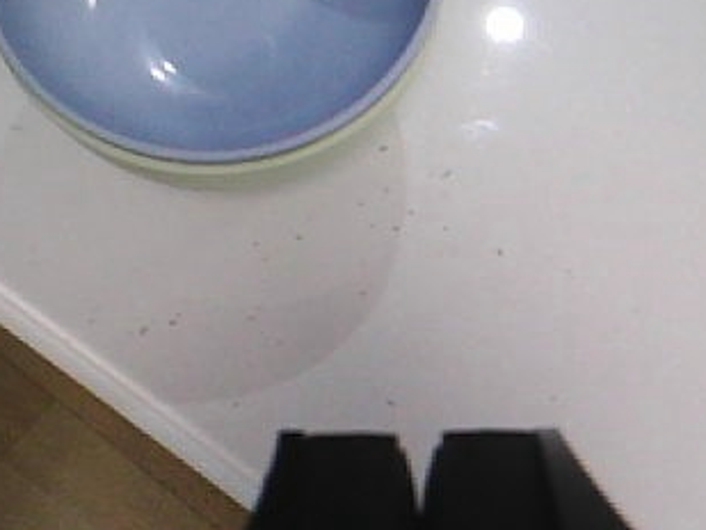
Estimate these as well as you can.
> what is distance of point (640, 469) to the camera
(Unit: cm)
34.1 centimetres
> what is distance of point (46, 165) to the camera
(Unit: cm)
37.6 centimetres
> what is distance of point (426, 33) to the camera
(Unit: cm)
31.5 centimetres
